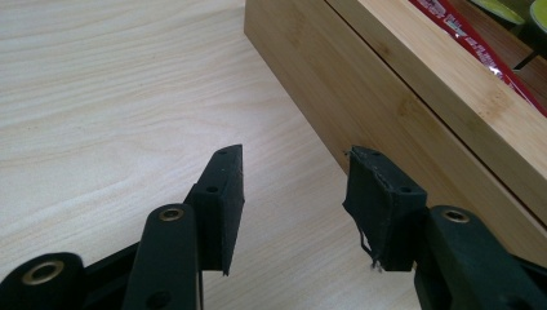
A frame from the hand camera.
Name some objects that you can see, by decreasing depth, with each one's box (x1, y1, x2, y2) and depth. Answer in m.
- red packet: [409, 0, 547, 118], 0.148 m
- wooden box: [245, 0, 547, 266], 0.121 m

